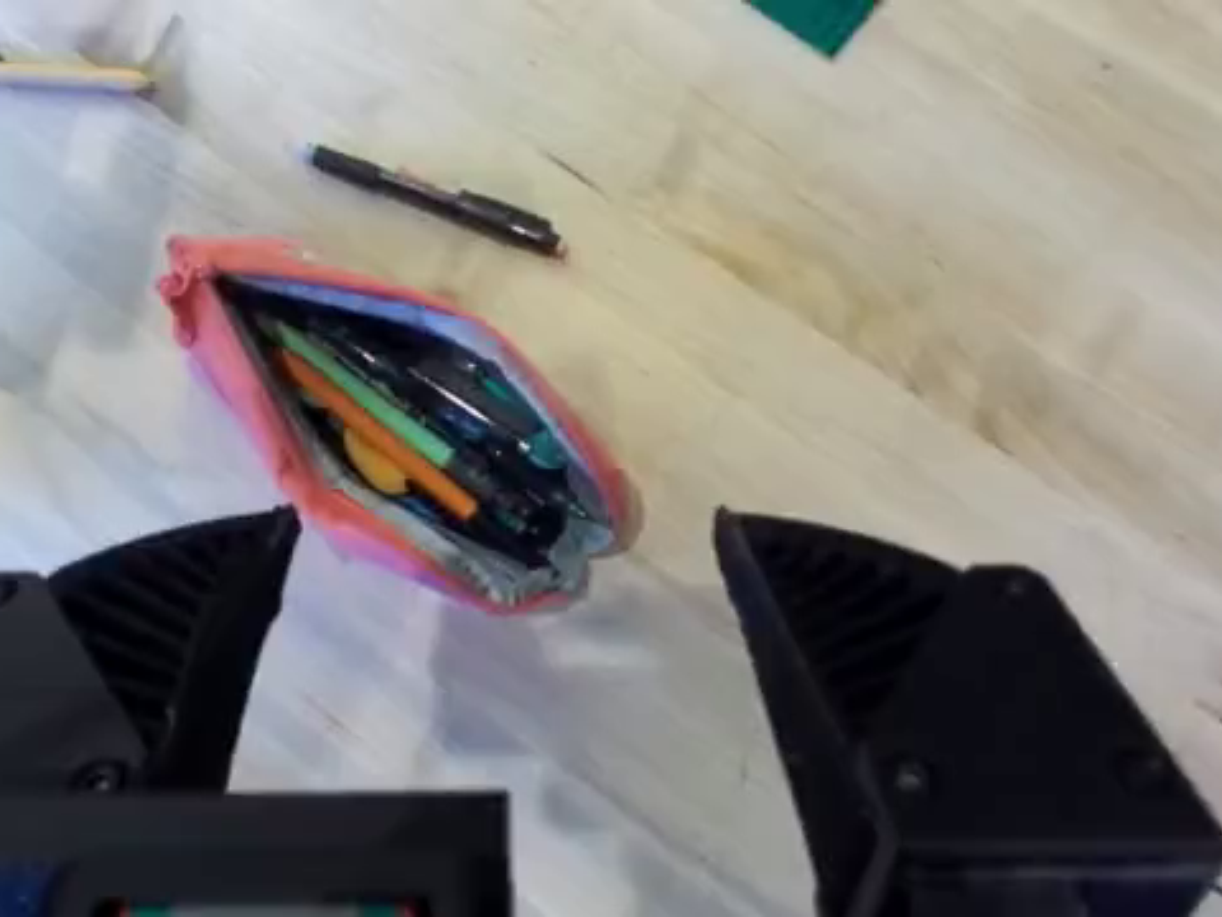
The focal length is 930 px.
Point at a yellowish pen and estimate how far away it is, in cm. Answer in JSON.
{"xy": [16, 70], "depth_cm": 47.6}
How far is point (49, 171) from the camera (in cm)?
47.3
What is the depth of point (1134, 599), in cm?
39.8
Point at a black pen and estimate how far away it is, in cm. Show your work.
Position in the image: (439, 194)
Edges: (306, 156), (562, 241)
Apparent span = √((562 − 306)² + (241 − 156)²) = 270 px
Real span ≈ 13.2 cm
Distance = focal length × real span / apparent span = 930 × 13.2 / 270 = 45.5 cm
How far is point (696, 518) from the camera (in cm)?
42.1
